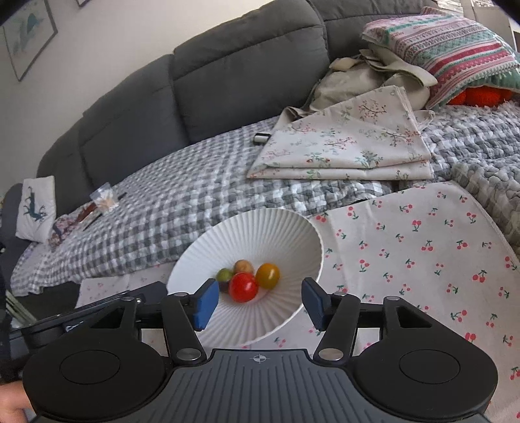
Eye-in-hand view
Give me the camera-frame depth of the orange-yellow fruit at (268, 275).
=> 28.9 centimeters
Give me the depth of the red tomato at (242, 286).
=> 28.2 centimeters
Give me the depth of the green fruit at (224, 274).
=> 31.3 centimeters
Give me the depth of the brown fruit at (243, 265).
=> 31.5 centimeters
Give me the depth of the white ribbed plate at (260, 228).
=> 35.5 centimeters
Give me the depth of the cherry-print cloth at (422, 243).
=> 24.3 centimeters
